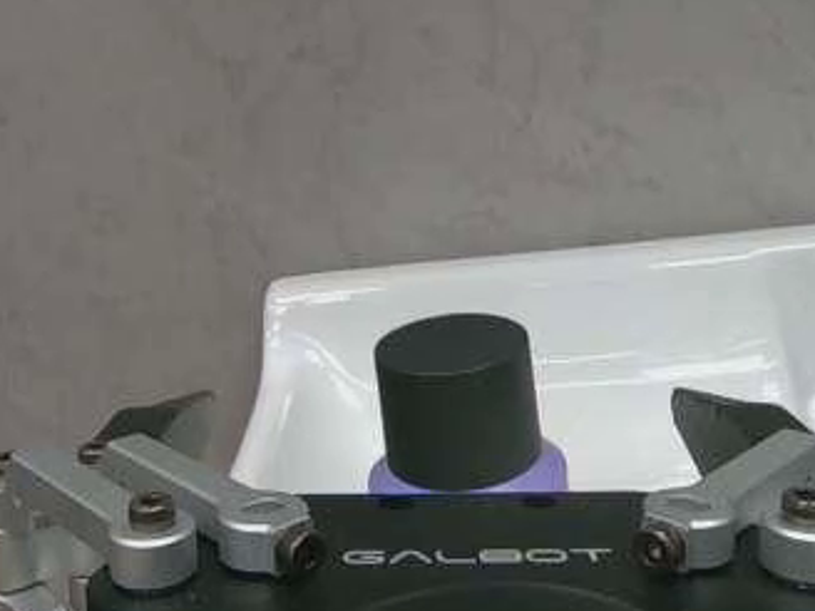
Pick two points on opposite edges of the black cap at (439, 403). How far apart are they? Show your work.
Actual size ≈ 3.3 cm
Endpoints: (381, 411), (531, 393)
Apparent size = √((531 − 381)² + (411 − 393)²) = 151 px
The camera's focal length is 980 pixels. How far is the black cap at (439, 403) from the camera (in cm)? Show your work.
Distance = focal length × actual size ÷ apparent size = 980 × 3.3 ÷ 151 = 21.4 cm
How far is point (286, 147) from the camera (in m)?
0.428
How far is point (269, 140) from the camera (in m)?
0.427
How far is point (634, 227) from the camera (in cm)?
43.2
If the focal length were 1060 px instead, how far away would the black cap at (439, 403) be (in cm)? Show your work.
Distance = focal length × actual size ÷ apparent size = 1060 × 3.3 ÷ 151 = 23.2 cm
